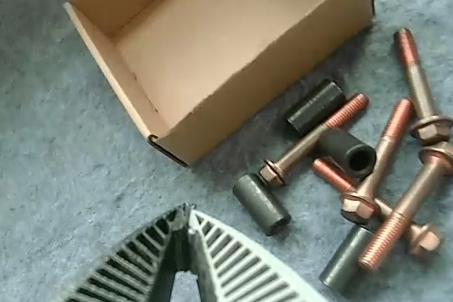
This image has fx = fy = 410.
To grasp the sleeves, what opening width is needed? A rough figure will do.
roughly 17 mm
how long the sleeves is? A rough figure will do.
roughly 35 mm
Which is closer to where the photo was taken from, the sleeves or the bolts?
the bolts
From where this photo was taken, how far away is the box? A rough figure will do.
roughly 255 mm
